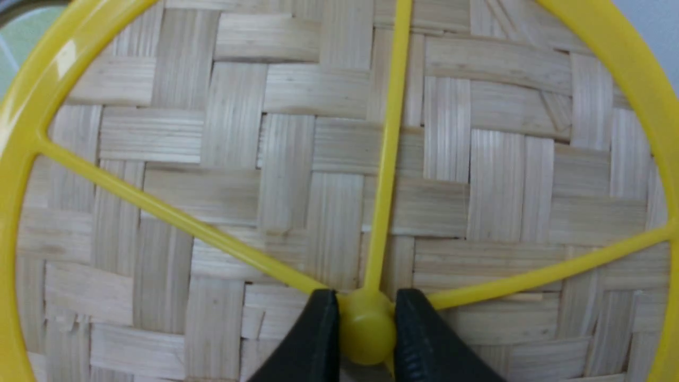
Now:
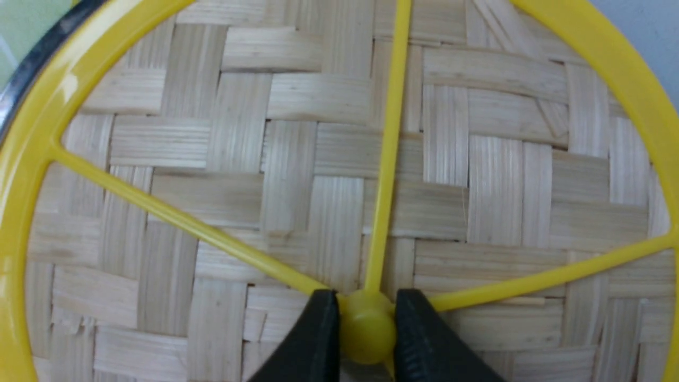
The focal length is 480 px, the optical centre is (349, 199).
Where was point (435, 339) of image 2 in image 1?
on the gripper
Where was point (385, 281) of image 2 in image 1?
moved
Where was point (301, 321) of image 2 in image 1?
on the gripper
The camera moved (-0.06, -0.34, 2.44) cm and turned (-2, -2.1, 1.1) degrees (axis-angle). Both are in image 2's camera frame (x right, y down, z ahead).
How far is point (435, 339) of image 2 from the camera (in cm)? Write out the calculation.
In image 1: it moves with the camera, so can't triangulate
Depth ≈ 8.9 cm
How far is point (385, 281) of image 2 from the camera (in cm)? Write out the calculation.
In image 1: it moved, so can't triangulate
Depth ≈ 11.4 cm
